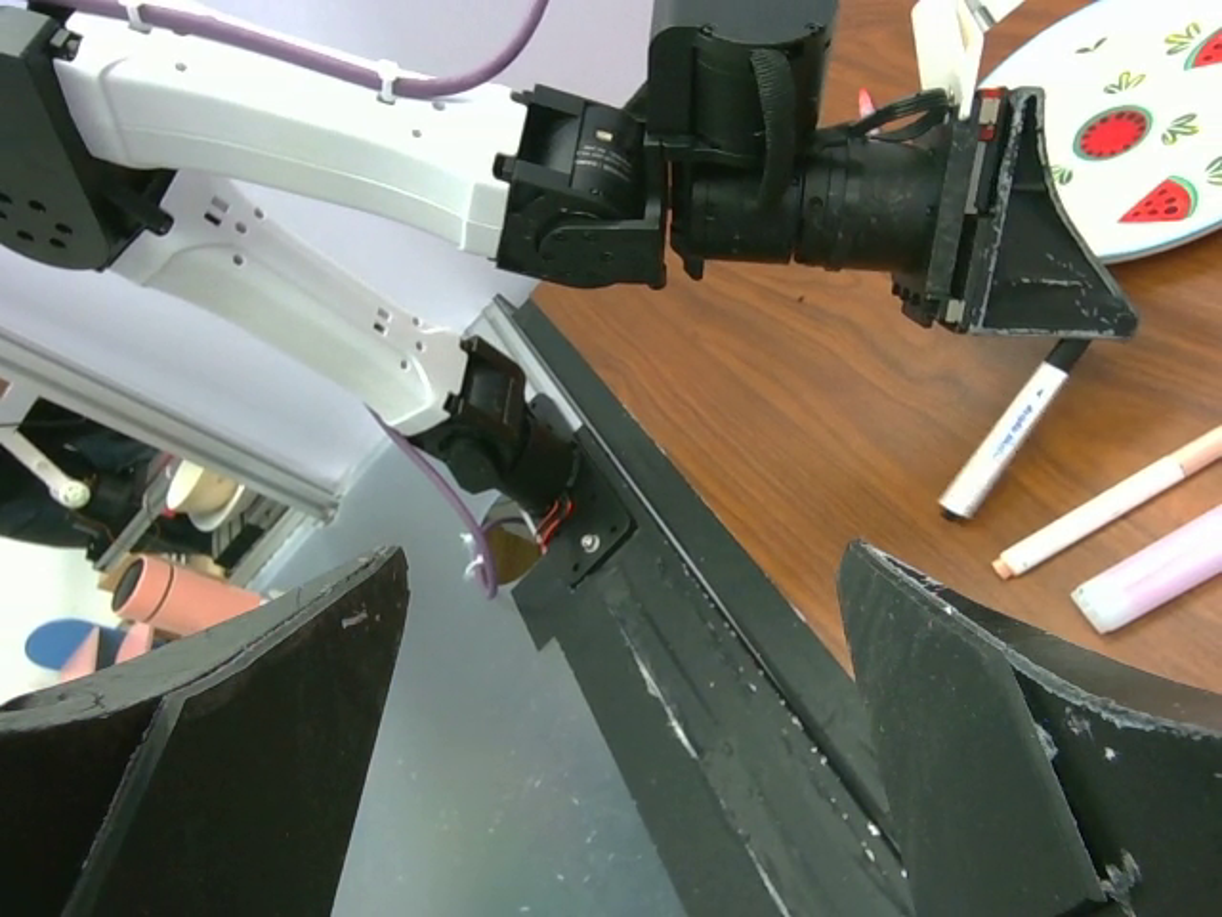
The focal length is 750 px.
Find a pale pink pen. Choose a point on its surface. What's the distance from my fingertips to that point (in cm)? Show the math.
Where the fingertips would meet: pixel (619, 561), depth ≈ 14.9 cm
Pale pink pen: pixel (1180, 562), depth ≈ 32.1 cm
Forward = object depth - fingertip depth = 32.1 - 14.9 = 17.2 cm
Right of the fingertips ≈ 24.1 cm
Down from the fingertips ≈ 2.2 cm
Straight-line distance = sqrt(forward^2 + right^2 + down^2) = sqrt(17.2^2 + 24.1^2 + 2.2^2) = 29.7 cm
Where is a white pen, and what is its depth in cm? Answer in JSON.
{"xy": [974, 486], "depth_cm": 38.6}
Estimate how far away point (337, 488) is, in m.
0.853
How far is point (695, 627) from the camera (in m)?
0.478
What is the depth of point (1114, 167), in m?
0.427
